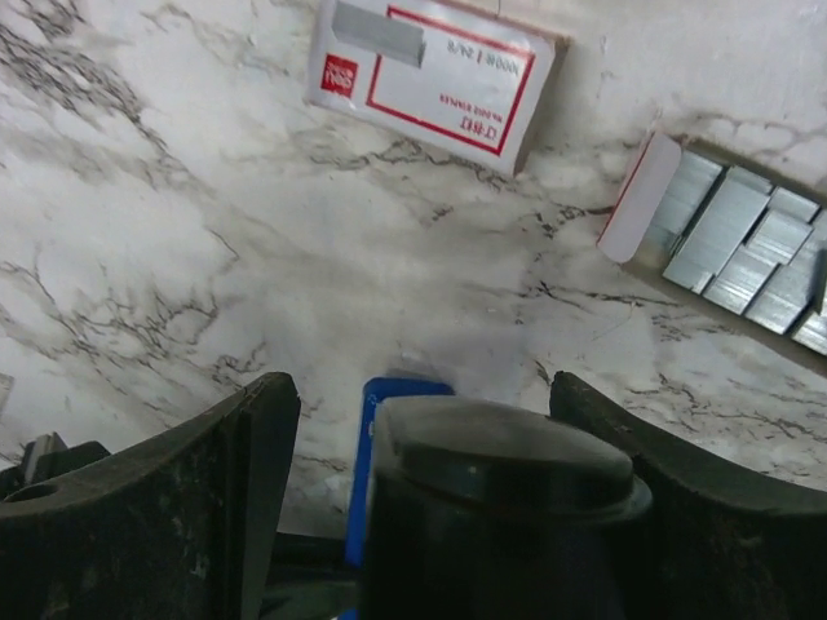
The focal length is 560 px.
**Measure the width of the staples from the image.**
1.2cm.

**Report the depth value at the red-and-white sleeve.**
15.2cm.

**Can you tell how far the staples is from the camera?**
14.7cm.

